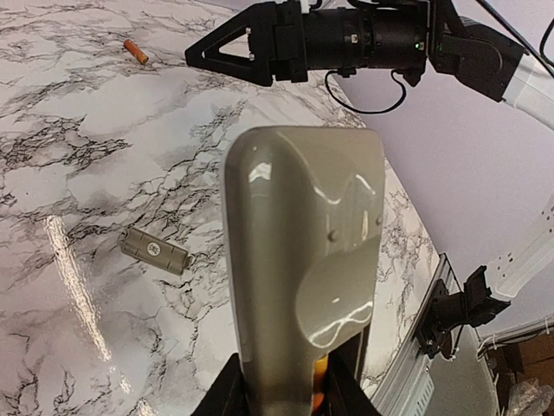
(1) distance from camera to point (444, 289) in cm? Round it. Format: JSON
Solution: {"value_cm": 56}
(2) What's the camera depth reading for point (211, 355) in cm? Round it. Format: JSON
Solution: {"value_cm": 22}
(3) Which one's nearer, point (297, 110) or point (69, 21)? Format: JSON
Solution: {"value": "point (69, 21)"}
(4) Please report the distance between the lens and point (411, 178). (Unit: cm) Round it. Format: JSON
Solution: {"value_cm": 66}
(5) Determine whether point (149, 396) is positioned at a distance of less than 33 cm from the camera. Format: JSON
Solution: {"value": true}
